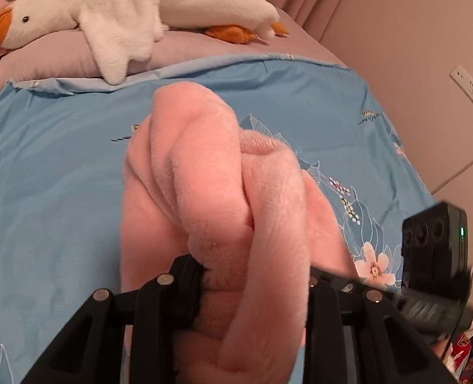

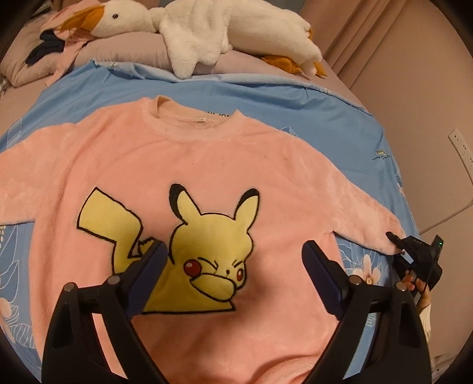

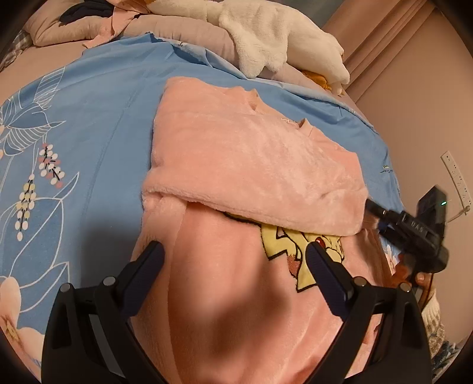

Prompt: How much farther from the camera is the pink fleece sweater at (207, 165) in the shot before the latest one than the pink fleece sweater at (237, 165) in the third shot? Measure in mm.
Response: 79mm

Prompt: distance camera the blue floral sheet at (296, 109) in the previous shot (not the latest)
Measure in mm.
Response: 392mm

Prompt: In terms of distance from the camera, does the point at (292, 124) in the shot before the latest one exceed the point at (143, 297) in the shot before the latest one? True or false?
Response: true

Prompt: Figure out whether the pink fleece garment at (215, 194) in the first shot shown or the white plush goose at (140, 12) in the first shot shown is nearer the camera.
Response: the pink fleece garment

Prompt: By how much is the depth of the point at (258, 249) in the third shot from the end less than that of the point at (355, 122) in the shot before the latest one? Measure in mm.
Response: 376mm

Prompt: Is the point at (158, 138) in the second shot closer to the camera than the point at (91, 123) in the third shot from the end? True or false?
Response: true

